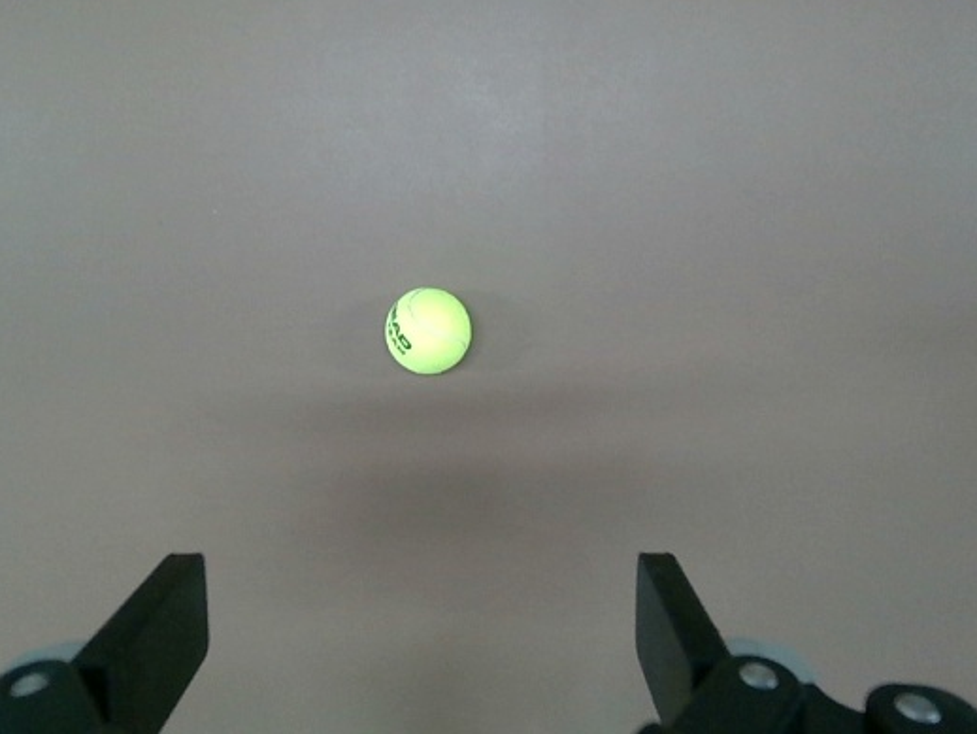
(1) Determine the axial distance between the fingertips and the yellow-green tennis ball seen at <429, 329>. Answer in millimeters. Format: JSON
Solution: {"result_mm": 384}
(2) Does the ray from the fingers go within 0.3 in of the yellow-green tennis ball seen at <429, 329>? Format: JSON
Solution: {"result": false}
